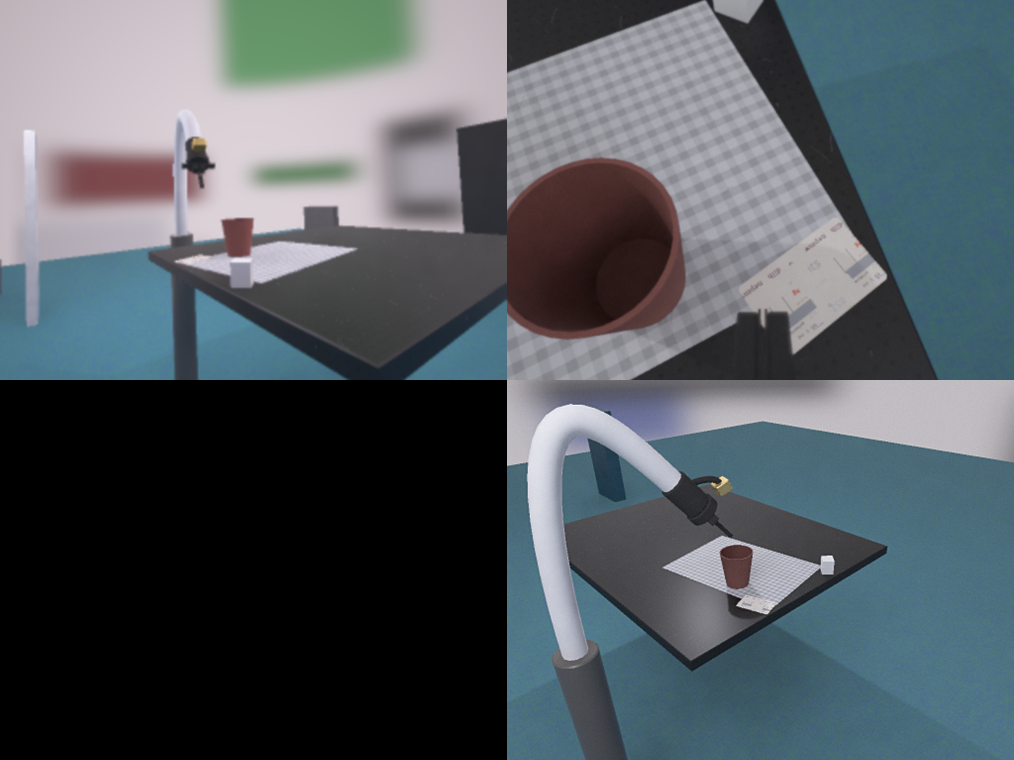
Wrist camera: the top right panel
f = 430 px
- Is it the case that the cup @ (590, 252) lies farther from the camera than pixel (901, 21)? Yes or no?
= no
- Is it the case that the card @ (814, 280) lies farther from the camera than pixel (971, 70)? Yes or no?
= no
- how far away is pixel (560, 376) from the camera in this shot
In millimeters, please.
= 268
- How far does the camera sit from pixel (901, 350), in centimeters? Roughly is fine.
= 27
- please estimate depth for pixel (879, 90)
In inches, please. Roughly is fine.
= 43
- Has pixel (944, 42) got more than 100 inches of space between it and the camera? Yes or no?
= no
